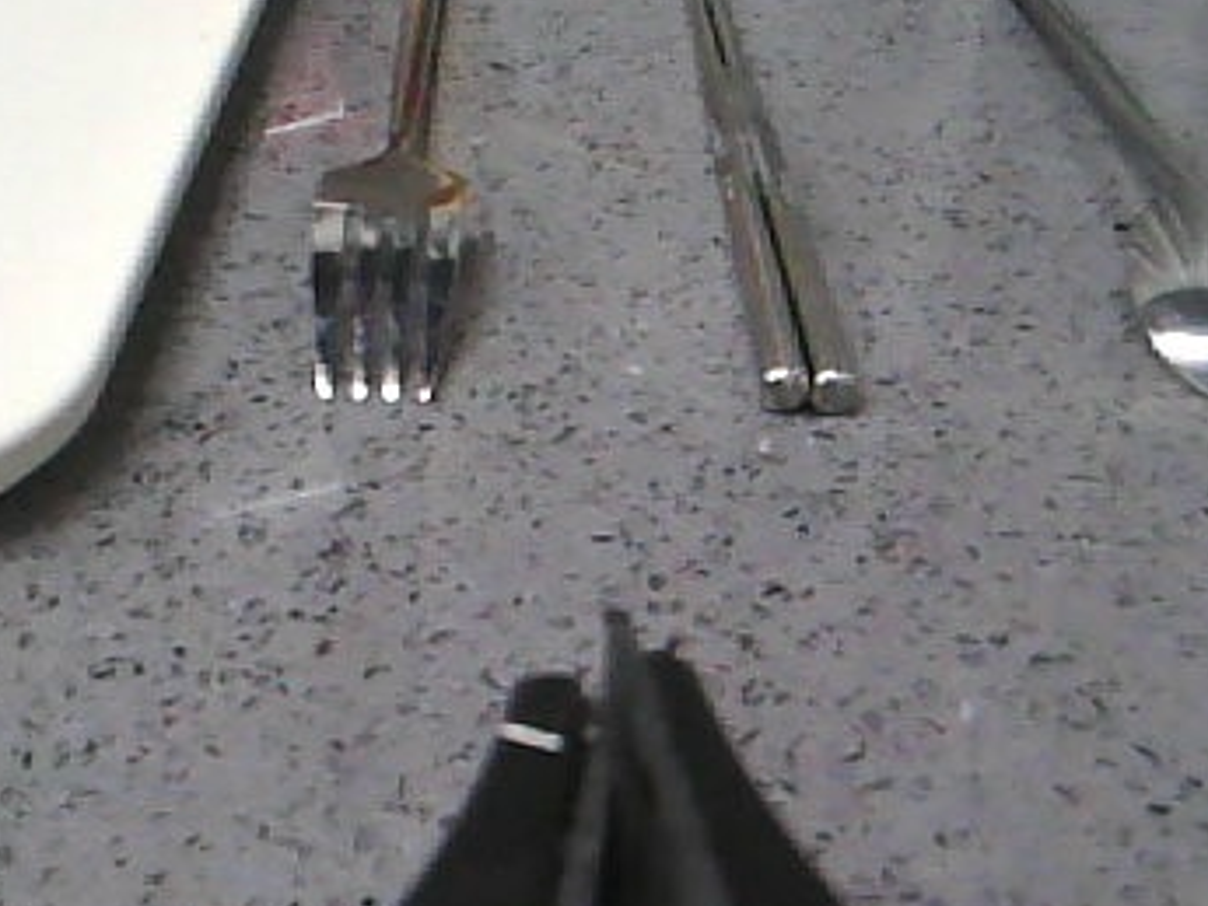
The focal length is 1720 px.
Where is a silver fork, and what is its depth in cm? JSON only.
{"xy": [393, 211], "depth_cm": 26.6}
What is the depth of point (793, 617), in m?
0.215
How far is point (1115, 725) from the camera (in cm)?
20.2
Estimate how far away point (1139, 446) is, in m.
0.251
